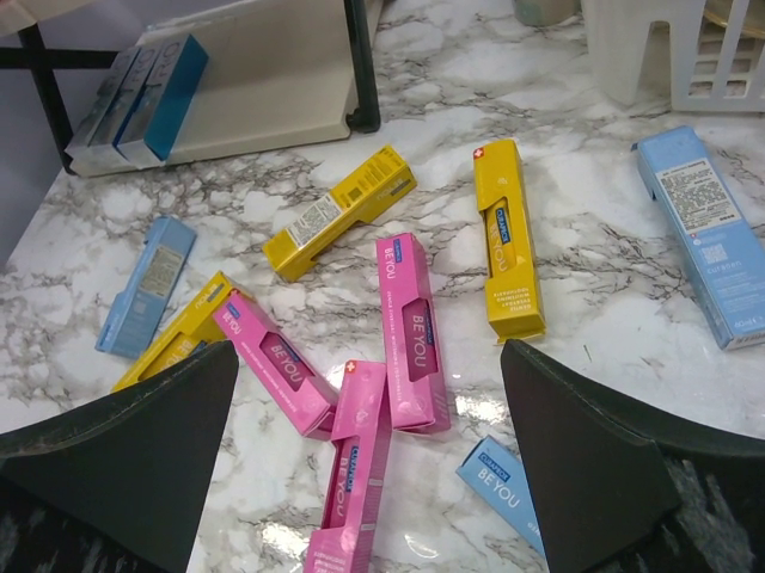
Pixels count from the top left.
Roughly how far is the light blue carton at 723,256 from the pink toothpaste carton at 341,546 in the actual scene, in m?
About 0.315 metres

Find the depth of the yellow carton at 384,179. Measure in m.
About 0.430 metres

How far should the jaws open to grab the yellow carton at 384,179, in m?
About 0.039 metres

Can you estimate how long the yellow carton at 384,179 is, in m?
About 0.155 metres

